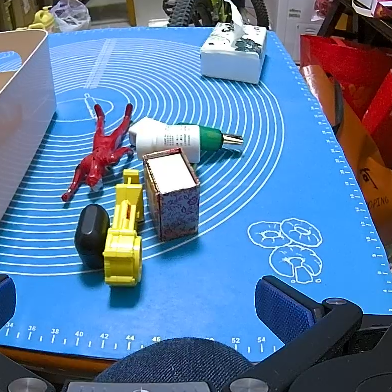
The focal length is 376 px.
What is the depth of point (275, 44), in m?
0.653
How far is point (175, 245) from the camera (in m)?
0.329
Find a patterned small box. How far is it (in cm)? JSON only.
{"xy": [173, 193], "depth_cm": 29.8}
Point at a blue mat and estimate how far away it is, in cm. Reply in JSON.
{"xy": [243, 292], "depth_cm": 28.9}
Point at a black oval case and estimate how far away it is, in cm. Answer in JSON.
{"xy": [91, 235], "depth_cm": 29.1}
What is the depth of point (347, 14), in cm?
113.5
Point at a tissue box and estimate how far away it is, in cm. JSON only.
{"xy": [236, 55], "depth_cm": 51.2}
